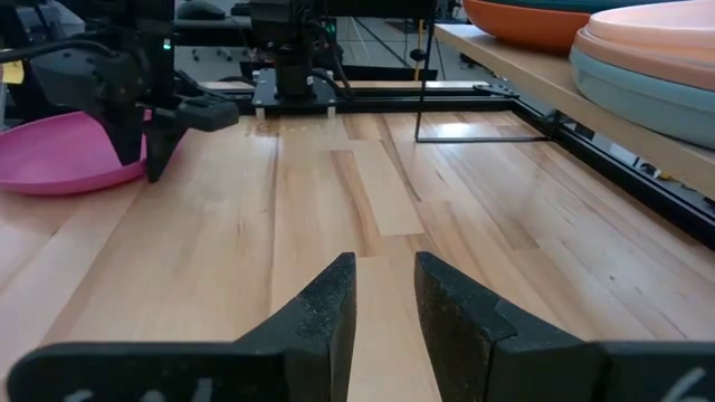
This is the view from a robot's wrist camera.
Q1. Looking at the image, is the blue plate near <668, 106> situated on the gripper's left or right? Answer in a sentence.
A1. It's right for the blue plate near <668, 106>.

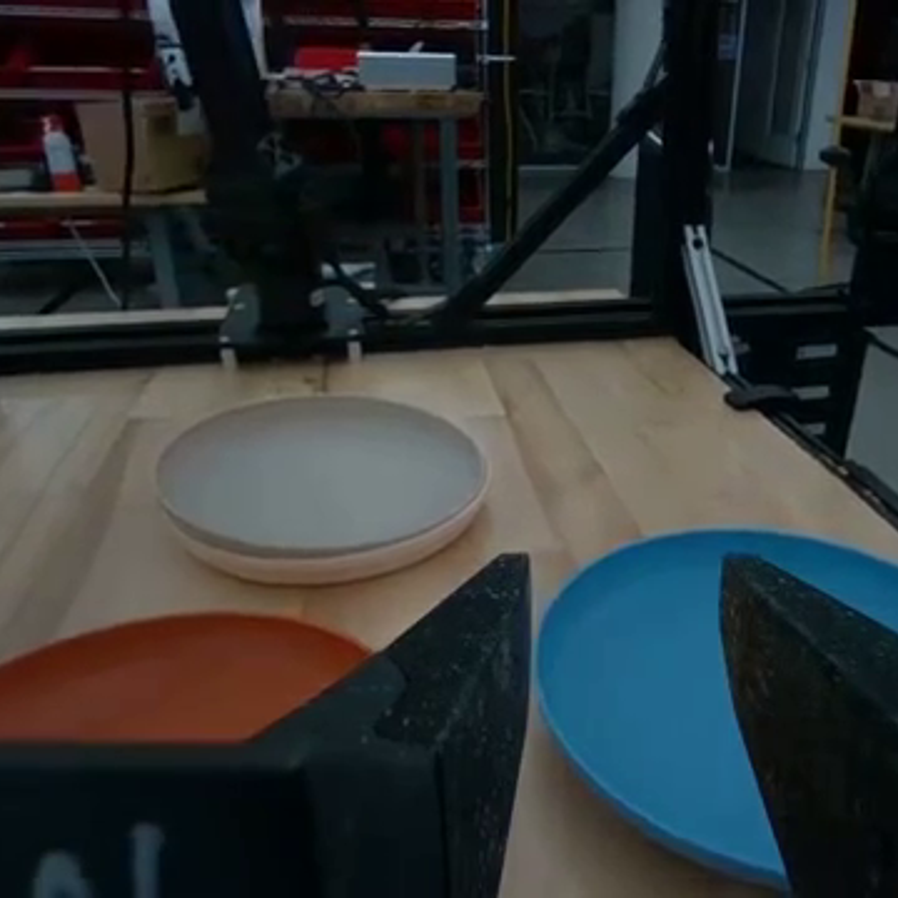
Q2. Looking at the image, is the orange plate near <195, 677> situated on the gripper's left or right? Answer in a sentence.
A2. It's left for the orange plate near <195, 677>.

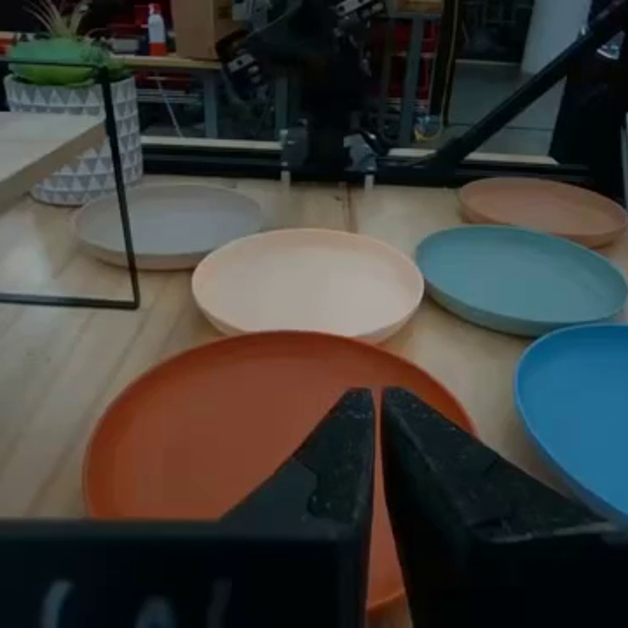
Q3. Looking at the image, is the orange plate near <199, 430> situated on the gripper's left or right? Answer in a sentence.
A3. It's left for the orange plate near <199, 430>.

